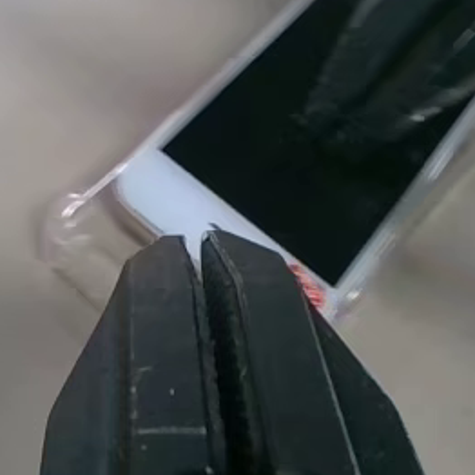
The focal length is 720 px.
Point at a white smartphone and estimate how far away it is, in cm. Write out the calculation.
Location: (229, 165)
Edge pixels: (232, 61), (396, 236)
Apparent span = sqrt((396 - 232)^2 + (236 - 61)^2) = 240 px
Physical span ≈ 6.0 cm
Distance from the camera = focal length * physical span / apparent span = 720 * 6.0 / 240 = 18.0 cm
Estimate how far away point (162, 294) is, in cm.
7.6
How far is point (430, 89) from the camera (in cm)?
15.1
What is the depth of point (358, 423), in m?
0.06
